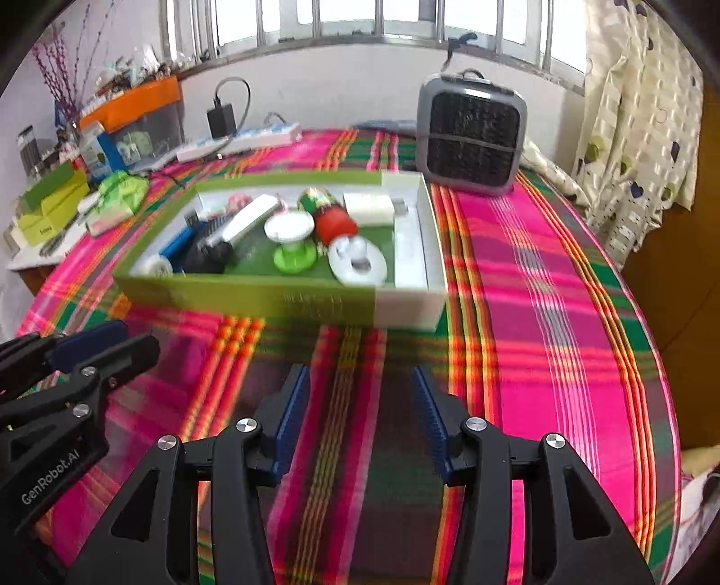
- Of the spot at pixel column 340, row 143 and the white disc @ column 358, row 263, which has the smaller depth?
A) the spot at pixel column 340, row 143
B) the white disc @ column 358, row 263
- B
- Tell me the distance from the viewpoint to the white block @ column 369, row 209.
A) 140 millimeters
B) 214 millimeters
C) 326 millimeters
- B
- The box @ column 242, row 296 closer than the red-capped can @ column 327, row 212?
A) No
B) Yes
- B
- What's farther from the viewpoint: the spot at pixel column 213, row 164 or the spot at pixel column 523, row 225?
A) the spot at pixel column 523, row 225
B) the spot at pixel column 213, row 164
- B
- Depth-wise, how much farther is the spot at pixel column 353, row 72 than the spot at pixel column 318, row 294?
A) 320 millimeters
B) 171 millimeters
- A
